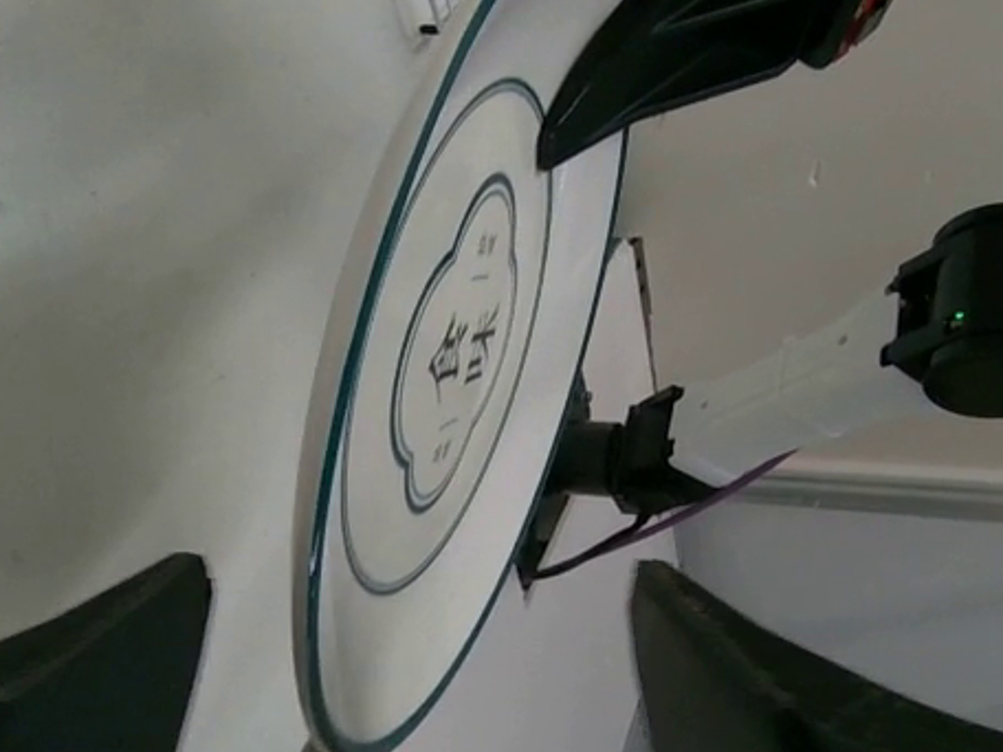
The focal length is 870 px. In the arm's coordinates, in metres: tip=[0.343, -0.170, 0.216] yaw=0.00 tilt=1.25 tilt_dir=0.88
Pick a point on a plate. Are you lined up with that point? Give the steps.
Plate: at (474, 262)
Going straight down, the gripper lands at: (330, 567)
Error right in the image ≈ 0.046 m
Error up in the image ≈ 0.062 m
Image right, in the arm's axes = (cos(yaw), sin(yaw)) = (cos(0.00), sin(0.00)) = (1.000, 0.000)
Image up, in the arm's axes = (-sin(yaw), cos(yaw)) = (0.000, 1.000)
Move = error right · image right + error up · image up = 0.046 · (1.000, 0.000) + 0.062 · (0.000, 1.000) = (0.046, 0.062) m
Goal = tip + move = (0.343, -0.170) + (0.046, 0.062) = (0.389, -0.108) m
Length of the move = √(0.046² + 0.062²) = 0.077 m
Lined up (within 0.02 m)? 0.077 ≥ 0.02, so no
